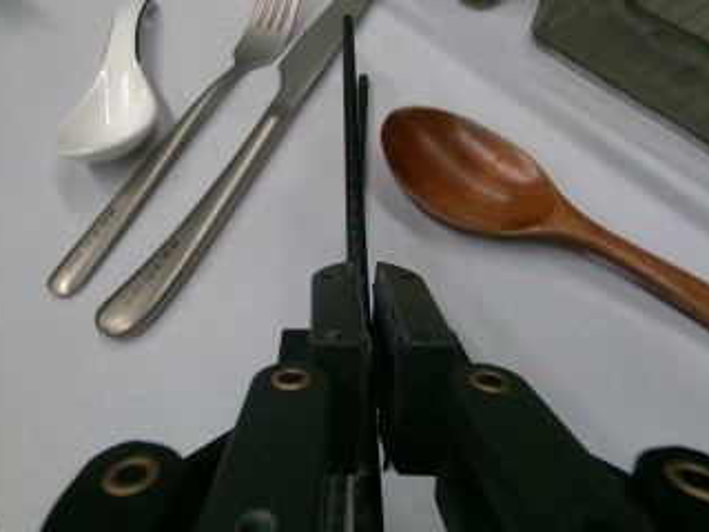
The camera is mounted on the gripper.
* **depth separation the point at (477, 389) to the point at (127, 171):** 12.2 centimeters
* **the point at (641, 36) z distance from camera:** 18.1 centimeters
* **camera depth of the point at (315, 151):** 19.3 centimeters
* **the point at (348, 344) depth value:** 7.5 centimeters
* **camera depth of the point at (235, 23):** 23.9 centimeters
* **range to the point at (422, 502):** 11.8 centimeters
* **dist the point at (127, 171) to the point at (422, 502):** 16.4 centimeters
